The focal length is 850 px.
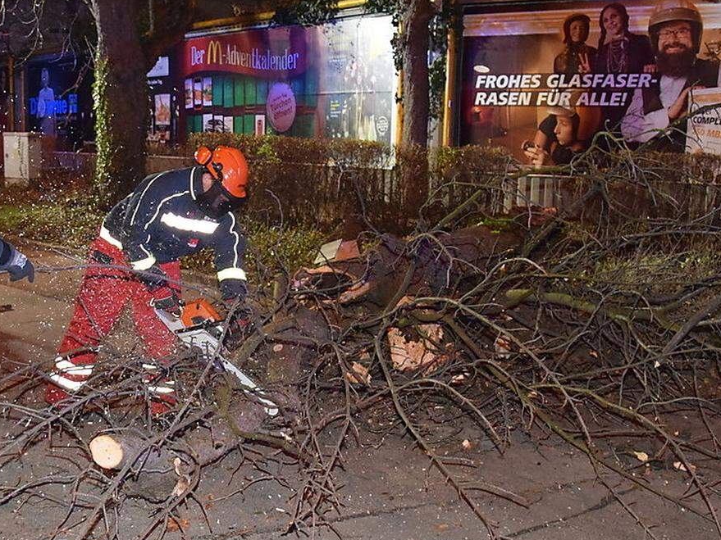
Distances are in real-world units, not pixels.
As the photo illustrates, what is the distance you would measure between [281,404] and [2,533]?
4.50ft

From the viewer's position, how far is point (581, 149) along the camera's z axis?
1341cm

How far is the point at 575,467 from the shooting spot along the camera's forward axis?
4614 millimetres

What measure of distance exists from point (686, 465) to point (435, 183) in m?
6.05

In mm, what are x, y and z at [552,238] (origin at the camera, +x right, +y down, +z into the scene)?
(1361, -221, 6134)

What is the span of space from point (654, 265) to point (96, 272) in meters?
3.40

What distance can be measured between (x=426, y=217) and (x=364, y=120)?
26.7ft

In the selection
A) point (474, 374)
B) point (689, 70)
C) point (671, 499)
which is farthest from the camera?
point (689, 70)

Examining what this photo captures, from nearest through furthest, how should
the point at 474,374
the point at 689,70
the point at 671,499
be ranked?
the point at 671,499, the point at 474,374, the point at 689,70

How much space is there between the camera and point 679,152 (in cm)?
1236

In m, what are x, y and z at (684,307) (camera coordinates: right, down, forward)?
(2.04, 0.24, 5.50)

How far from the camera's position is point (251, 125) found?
19.2 metres

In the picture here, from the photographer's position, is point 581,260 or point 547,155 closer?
point 581,260

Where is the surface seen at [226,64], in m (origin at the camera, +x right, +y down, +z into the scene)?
(-3.05, -4.70, 19.33)

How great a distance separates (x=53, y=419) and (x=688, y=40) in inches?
460

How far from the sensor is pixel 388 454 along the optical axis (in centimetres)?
468

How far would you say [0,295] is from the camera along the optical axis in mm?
8295

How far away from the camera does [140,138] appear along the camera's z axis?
42.7 feet

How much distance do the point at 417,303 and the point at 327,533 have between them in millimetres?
1452

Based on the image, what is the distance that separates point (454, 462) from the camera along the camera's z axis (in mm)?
4510

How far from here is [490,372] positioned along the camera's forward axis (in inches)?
194

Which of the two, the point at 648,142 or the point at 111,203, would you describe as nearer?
the point at 648,142

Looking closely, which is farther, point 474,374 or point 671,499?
point 474,374
